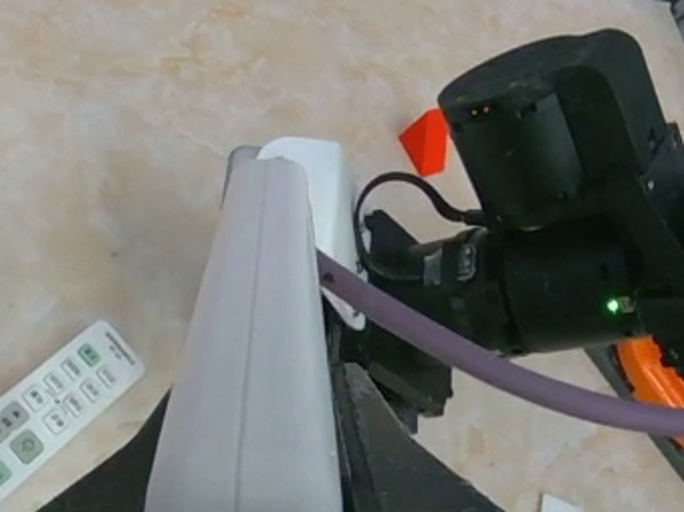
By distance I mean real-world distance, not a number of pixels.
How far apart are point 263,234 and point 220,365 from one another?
3.8cm

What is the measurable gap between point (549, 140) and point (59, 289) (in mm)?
255

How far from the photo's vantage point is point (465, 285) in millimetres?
358

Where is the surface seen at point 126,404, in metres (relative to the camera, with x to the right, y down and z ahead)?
(-0.109, 0.074, 0.428)

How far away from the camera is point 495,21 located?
752 millimetres

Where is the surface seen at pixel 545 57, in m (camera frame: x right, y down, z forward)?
(0.069, -0.069, 0.308)

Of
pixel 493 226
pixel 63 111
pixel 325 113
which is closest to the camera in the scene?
pixel 493 226

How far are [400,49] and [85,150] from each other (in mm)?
283

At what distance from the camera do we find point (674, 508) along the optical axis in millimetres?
620

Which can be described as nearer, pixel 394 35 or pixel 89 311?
pixel 89 311

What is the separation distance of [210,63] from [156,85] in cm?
4.7

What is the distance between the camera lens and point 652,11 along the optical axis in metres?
0.917

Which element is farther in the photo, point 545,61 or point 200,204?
point 200,204

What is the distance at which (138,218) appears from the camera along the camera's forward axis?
477 millimetres

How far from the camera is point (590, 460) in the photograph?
592 millimetres

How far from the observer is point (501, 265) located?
35.1 cm

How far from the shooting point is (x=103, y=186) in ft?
1.553

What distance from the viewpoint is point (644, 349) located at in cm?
63.1

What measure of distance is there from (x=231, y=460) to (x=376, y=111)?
0.554 meters

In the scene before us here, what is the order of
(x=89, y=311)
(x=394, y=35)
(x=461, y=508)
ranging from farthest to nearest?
1. (x=394, y=35)
2. (x=89, y=311)
3. (x=461, y=508)

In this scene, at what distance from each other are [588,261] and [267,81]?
0.305m

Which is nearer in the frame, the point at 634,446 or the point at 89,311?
the point at 89,311

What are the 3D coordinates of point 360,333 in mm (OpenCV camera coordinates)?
(7, 32, 364)
